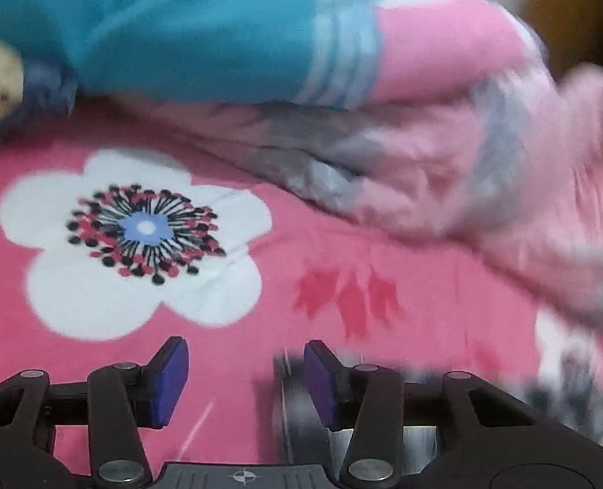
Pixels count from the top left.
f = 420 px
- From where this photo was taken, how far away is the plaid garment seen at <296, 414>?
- About 266 millimeters
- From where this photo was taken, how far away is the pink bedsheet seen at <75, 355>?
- About 230 millimeters
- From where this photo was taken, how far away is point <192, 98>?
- About 393 millimeters
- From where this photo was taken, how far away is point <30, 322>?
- About 229 millimeters
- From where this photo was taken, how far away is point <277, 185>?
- About 488 millimeters
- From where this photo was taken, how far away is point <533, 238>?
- About 579 millimeters
